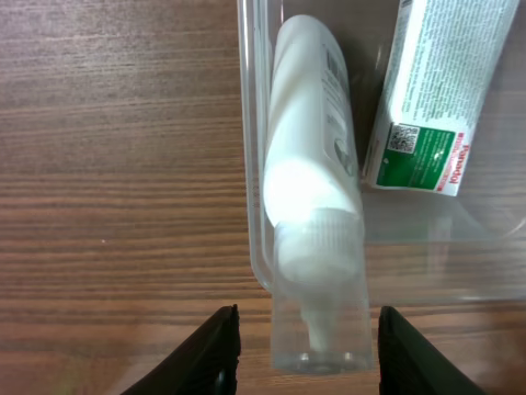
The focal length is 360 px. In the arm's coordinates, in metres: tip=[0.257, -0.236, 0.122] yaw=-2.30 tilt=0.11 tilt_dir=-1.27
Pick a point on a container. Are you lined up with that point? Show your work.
Container: at (501, 241)
Spot straight below the gripper: (307, 318)
Gap right in the picture ≈ 0.140 m
Gap up in the picture ≈ -0.049 m (measured in the arm's xy plane; from this camera angle, the point appears above the landing spot)
Picture right, in the arm's axes = (cos(yaw), sin(yaw)) = (cos(-2.30), sin(-2.30)) = (-0.666, -0.746)
Picture up, in the arm's axes = (-sin(yaw), cos(yaw)) = (0.746, -0.666)
Move = gap right × picture right + gap up × picture up = 0.140 × (-0.666, -0.746) + (-0.049) × (0.746, -0.666) = (-0.130, -0.072) m
Goal = tip + move = (0.257, -0.236) + (-0.130, -0.072) = (0.127, -0.308) m
Length of the move = √((-0.130)² + (-0.072)²) = 0.149 m
Lined up (within 0.02 m)? 0.149 ≥ 0.02, so no
